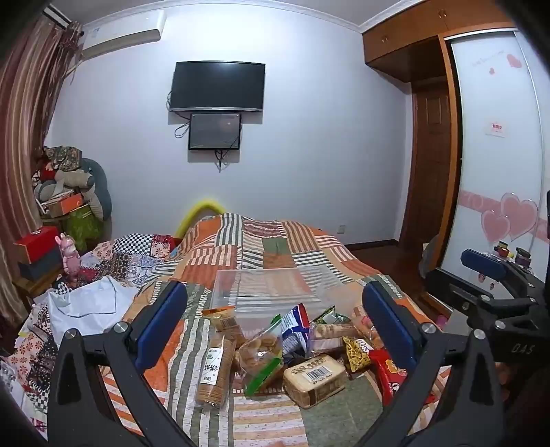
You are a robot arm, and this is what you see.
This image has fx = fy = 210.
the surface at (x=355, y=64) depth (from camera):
159 centimetres
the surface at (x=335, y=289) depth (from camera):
53 centimetres
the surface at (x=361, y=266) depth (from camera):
66 centimetres
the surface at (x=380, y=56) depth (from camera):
136 centimetres
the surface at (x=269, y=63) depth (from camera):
142 centimetres
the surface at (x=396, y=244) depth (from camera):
233 centimetres
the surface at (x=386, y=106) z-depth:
181 centimetres
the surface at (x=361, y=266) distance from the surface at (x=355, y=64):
205 centimetres
